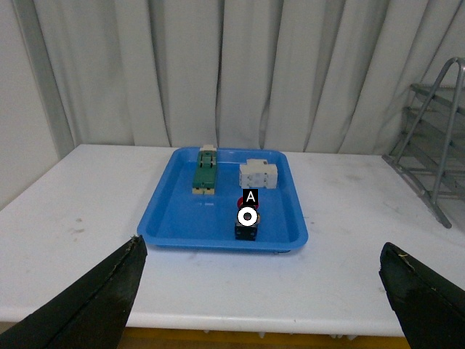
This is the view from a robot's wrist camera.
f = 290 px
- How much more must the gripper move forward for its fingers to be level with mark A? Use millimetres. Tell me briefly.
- Estimated 298 mm.
